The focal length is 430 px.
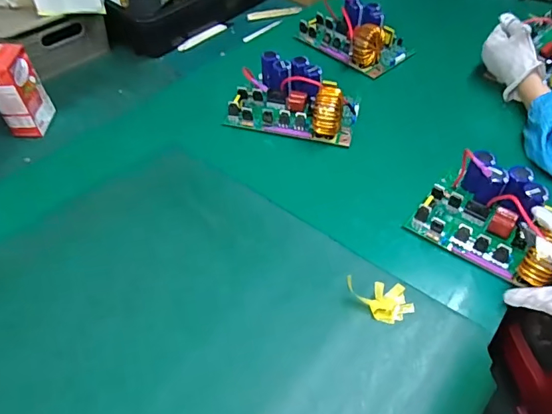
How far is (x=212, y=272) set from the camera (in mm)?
509

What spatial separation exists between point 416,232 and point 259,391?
0.871 ft

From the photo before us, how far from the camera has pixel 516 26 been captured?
0.675 metres

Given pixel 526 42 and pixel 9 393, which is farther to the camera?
pixel 526 42

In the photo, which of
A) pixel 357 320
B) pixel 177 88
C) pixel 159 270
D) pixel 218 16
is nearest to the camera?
pixel 357 320

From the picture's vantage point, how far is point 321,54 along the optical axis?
0.789 m

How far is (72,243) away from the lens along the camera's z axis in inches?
21.20

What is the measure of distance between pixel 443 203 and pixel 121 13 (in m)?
0.607

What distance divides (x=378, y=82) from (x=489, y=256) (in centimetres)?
37.6

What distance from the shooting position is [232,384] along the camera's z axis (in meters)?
0.419

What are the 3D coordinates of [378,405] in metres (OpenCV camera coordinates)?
(0.097, 0.187, 0.395)

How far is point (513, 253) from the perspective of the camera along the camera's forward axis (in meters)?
0.494

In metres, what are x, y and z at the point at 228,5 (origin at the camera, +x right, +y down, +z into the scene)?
(-0.095, -0.408, 0.917)

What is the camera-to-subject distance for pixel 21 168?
62.2 centimetres

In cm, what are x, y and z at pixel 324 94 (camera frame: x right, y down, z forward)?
(7.0, -16.0, 62.6)

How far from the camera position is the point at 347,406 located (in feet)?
1.288

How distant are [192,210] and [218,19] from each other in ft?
1.637

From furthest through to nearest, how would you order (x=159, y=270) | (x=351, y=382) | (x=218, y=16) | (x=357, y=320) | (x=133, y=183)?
1. (x=218, y=16)
2. (x=133, y=183)
3. (x=159, y=270)
4. (x=357, y=320)
5. (x=351, y=382)

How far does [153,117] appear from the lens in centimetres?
69.1

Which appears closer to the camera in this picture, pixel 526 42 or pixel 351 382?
pixel 351 382

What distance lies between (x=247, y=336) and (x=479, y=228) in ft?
1.016

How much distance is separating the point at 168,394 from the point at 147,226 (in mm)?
211
